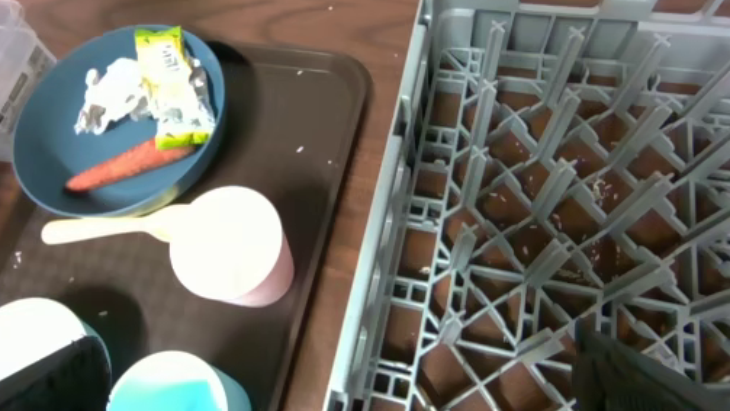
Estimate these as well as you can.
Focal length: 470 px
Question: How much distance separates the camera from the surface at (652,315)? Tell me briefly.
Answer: The surface at (652,315) is at a depth of 33 centimeters.

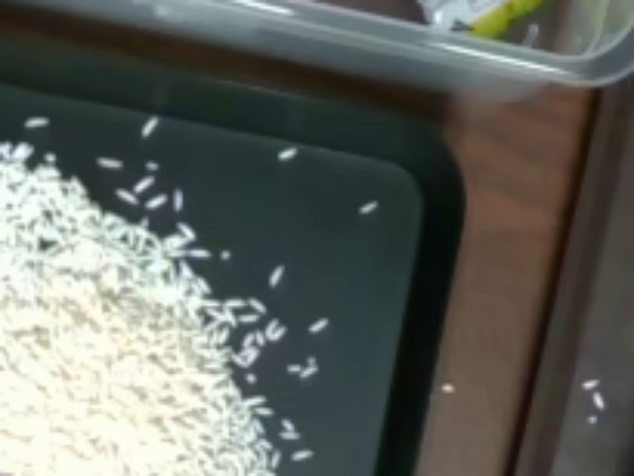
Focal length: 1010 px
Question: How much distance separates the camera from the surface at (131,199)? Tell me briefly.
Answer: The surface at (131,199) is at a depth of 34 centimeters.

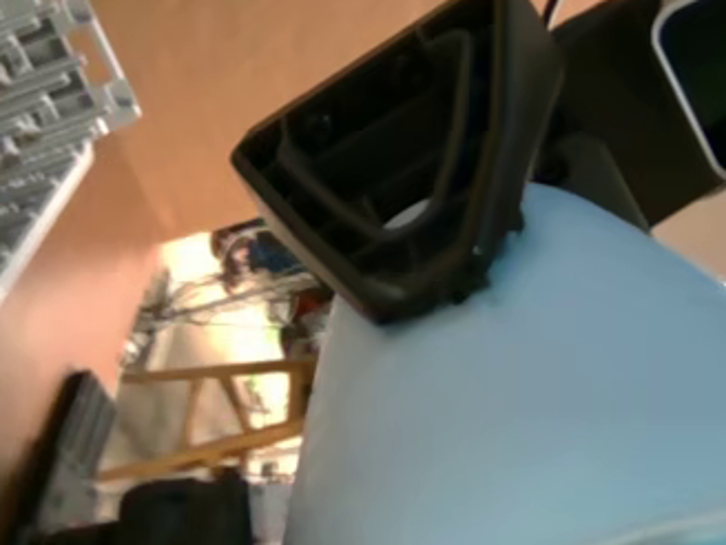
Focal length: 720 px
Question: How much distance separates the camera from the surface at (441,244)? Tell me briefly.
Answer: The surface at (441,244) is at a depth of 8 centimeters.

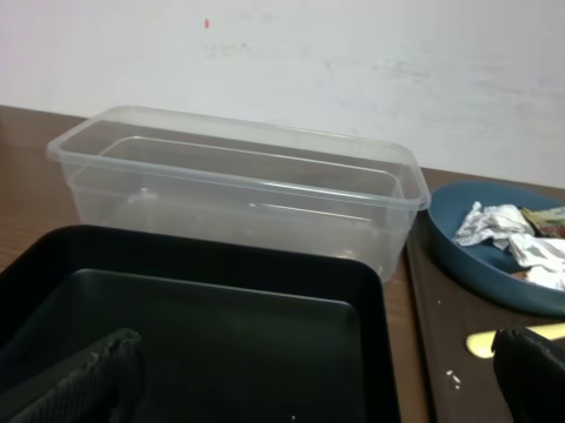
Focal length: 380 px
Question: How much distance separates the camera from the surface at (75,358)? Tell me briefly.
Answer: The surface at (75,358) is at a depth of 8 centimeters.

